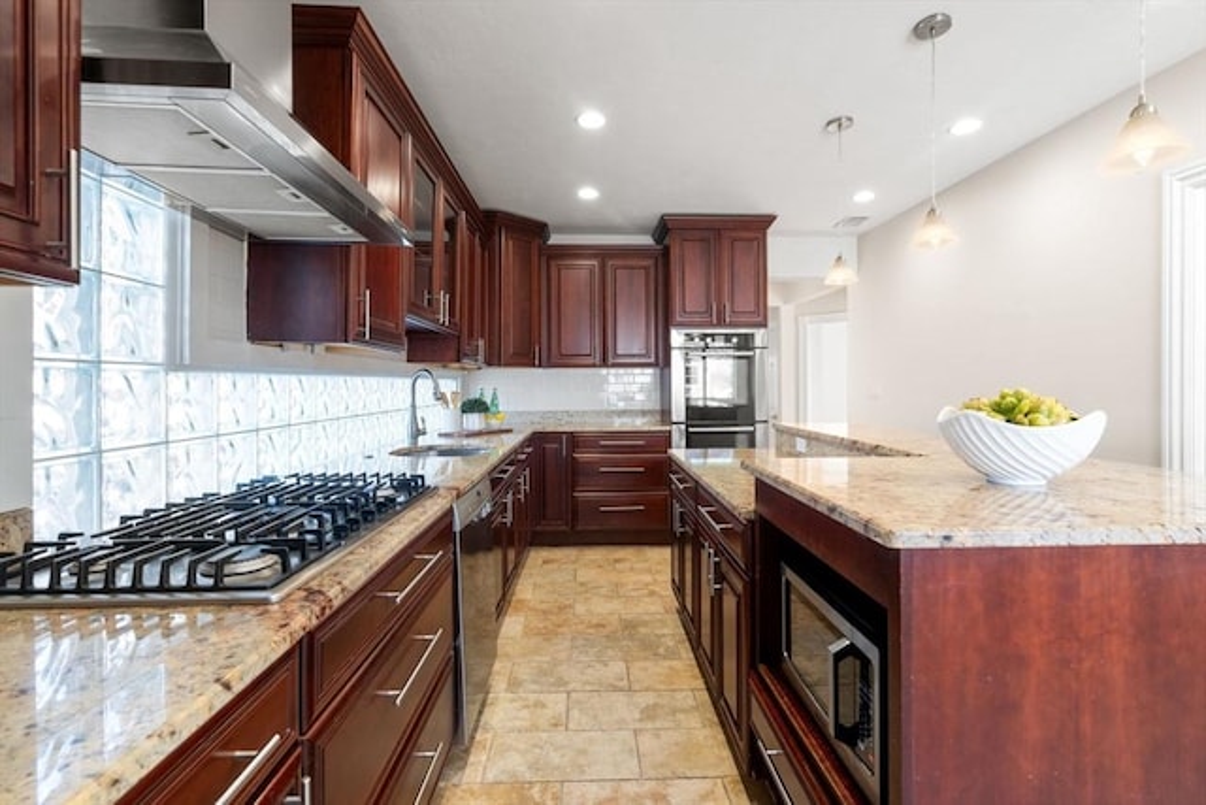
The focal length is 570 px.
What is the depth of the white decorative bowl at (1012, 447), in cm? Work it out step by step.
Edges: (937, 424), (1105, 427)
Actual size: about 33.9 cm
Size in the image = sqrt((1105 - 937)^2 + (427 - 424)^2) = 168 px
Distance = focal length * actual size / size in the image = 570 * 33.9 / 168 = 115.0 cm
